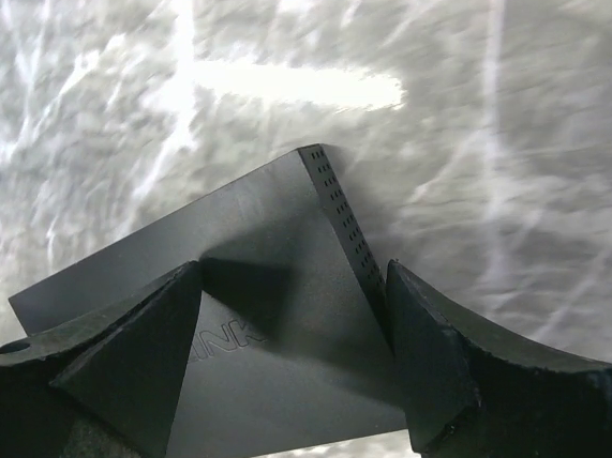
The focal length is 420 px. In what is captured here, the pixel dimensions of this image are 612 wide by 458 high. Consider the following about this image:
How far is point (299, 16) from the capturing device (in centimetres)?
14.2

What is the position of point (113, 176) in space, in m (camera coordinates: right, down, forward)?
(-0.085, -0.024, 0.185)

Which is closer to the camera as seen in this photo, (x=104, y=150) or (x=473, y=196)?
(x=473, y=196)

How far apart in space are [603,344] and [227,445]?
0.141 meters

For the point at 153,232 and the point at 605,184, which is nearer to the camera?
the point at 605,184

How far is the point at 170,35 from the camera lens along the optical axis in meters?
0.159

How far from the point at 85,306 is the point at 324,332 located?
0.104 metres

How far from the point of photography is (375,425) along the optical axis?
0.142 meters

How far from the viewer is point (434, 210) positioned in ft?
0.472

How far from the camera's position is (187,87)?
0.533 feet

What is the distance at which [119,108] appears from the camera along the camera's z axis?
0.575 feet

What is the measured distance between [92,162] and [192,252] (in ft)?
0.251

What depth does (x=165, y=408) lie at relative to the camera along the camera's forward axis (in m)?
0.113

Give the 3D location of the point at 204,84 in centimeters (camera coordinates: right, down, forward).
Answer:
(-3.9, -5.6, 16.0)

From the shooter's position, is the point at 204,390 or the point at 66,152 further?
the point at 66,152

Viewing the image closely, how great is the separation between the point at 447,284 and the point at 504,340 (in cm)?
6.9

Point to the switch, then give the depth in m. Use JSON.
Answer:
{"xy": [267, 321], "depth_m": 0.146}

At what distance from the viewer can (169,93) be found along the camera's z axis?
16.6 centimetres
